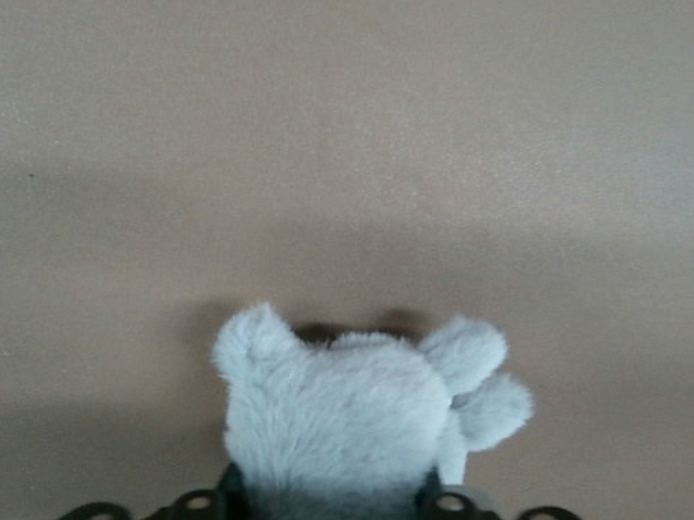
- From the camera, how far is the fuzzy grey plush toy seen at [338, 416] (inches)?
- 4.9in
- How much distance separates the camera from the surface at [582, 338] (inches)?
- 7.8in
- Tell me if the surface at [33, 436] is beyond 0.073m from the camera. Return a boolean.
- true
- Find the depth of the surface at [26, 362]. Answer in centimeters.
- 15.9cm
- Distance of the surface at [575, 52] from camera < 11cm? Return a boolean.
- false
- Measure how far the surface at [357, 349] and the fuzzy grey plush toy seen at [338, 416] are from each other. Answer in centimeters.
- 2.1cm
